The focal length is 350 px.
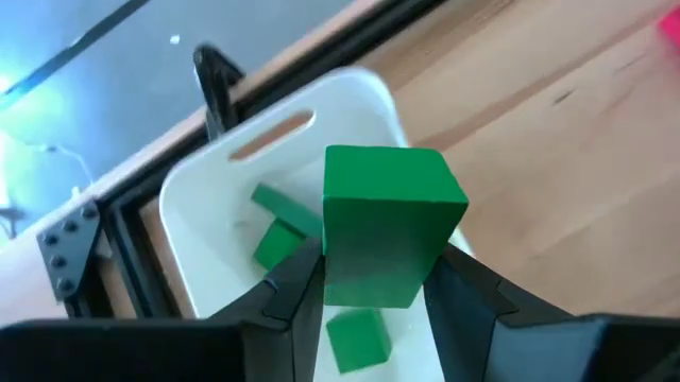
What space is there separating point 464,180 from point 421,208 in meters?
0.177

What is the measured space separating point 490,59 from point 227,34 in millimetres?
1353

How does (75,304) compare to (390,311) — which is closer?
(390,311)

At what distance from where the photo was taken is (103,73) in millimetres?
1477

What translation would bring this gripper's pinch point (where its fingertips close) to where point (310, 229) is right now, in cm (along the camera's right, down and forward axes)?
(-3.1, 0.4, 11.8)

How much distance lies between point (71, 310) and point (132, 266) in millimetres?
60

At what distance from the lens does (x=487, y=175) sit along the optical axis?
0.232 m

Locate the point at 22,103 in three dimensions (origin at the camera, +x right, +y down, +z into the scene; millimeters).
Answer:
(-1463, -416, 1561)

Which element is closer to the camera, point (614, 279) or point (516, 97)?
point (614, 279)

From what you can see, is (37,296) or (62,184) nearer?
(37,296)

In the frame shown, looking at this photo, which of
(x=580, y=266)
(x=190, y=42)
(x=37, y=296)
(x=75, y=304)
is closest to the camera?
(x=580, y=266)

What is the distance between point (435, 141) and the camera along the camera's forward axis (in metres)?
0.243

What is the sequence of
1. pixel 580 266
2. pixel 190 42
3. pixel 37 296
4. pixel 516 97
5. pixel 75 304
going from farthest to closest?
1. pixel 190 42
2. pixel 37 296
3. pixel 75 304
4. pixel 516 97
5. pixel 580 266

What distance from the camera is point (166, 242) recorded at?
0.896 ft

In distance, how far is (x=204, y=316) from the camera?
182 mm

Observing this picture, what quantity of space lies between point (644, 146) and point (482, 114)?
99 mm

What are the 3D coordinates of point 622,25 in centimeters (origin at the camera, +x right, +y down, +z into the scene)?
(18.7, -11.2, 22.7)

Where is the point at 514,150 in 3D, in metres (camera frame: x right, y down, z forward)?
(0.116, -0.030, 0.230)

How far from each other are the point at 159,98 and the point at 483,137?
1465 mm

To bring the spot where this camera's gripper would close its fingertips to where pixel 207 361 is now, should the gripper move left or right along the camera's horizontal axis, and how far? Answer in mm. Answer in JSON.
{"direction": "left", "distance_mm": 24}

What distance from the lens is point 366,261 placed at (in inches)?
3.50

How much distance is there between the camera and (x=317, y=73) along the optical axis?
10.24 inches

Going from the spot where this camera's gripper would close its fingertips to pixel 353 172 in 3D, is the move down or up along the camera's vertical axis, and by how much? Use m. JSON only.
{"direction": "up", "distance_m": 0.024}

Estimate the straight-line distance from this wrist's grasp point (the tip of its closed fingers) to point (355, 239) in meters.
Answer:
0.031

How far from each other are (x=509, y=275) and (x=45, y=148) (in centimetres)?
191.3

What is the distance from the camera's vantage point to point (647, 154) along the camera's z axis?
8.38 inches

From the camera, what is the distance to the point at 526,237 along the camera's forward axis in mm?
221
